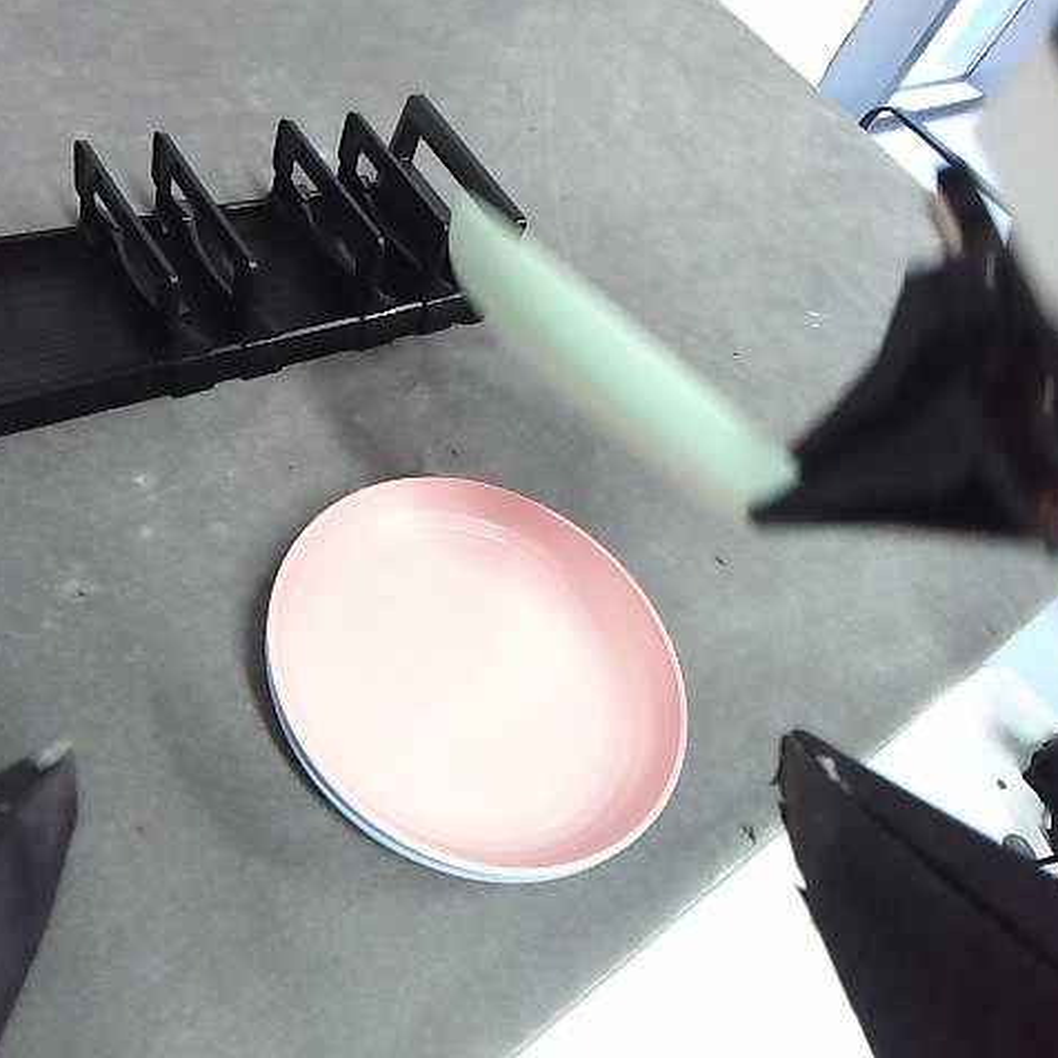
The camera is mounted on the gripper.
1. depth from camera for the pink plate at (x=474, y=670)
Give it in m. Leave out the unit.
0.487
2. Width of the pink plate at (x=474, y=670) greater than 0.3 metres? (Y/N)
N
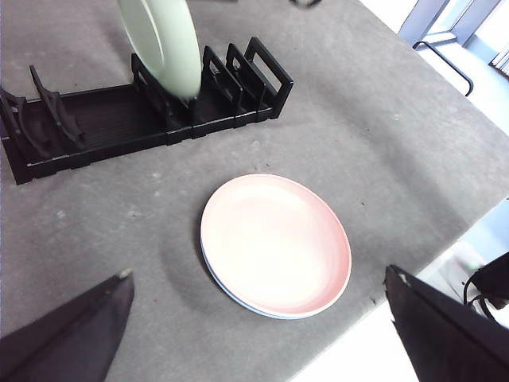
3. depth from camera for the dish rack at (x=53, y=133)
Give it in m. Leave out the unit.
0.463
